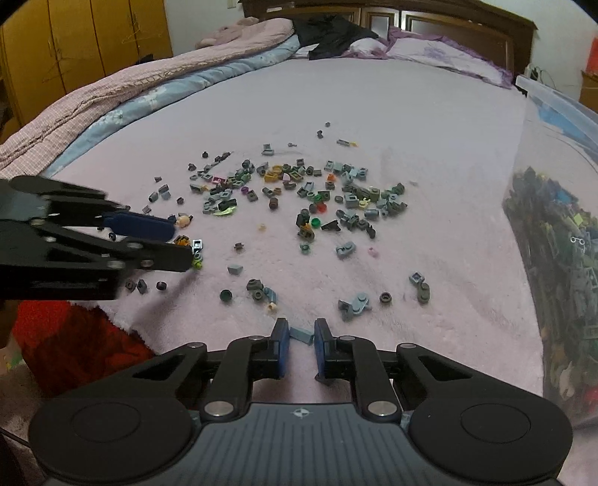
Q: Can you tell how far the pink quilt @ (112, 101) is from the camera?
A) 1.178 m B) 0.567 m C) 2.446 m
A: B)
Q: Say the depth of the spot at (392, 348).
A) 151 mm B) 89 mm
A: A)
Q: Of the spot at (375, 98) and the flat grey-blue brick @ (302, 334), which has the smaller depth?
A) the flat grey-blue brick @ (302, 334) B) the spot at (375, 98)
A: A)
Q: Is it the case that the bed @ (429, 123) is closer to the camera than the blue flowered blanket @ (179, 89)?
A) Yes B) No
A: A)
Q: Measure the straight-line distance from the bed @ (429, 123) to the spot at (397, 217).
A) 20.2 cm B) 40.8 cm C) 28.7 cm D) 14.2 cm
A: C)
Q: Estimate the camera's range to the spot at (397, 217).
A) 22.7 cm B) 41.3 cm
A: A)
